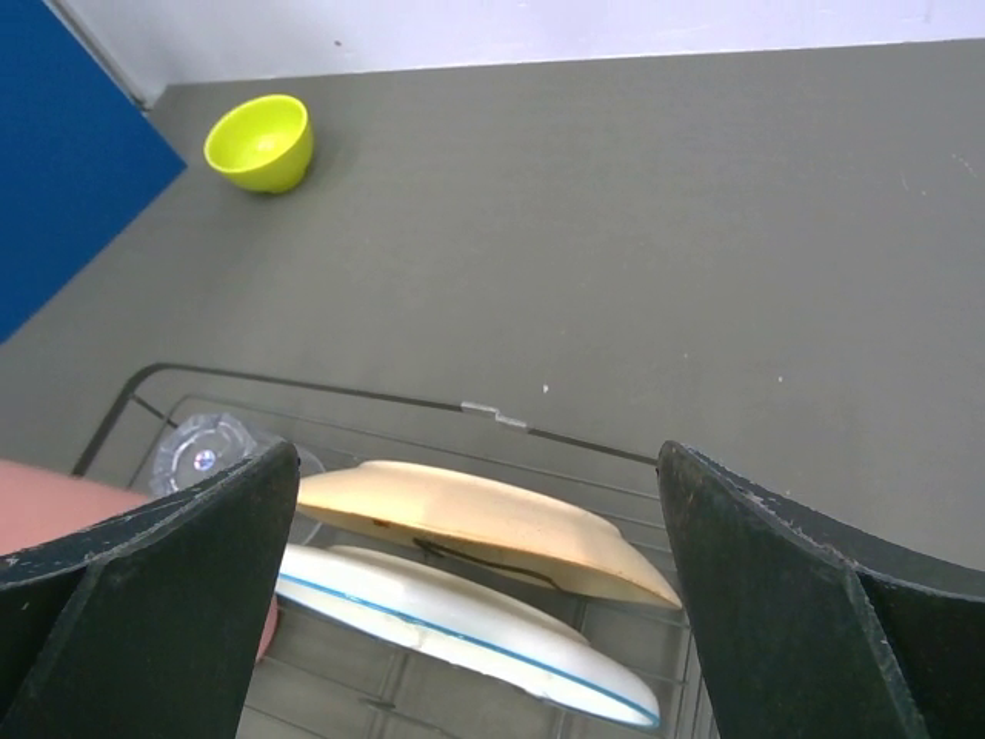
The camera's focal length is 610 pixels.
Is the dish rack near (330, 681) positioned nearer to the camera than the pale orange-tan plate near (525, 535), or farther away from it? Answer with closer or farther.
farther
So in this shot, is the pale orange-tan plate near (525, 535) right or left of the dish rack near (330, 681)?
right
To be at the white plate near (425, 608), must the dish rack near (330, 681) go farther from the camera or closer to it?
closer
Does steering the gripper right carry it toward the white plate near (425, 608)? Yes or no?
no
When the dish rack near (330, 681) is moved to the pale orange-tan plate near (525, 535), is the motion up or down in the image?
up
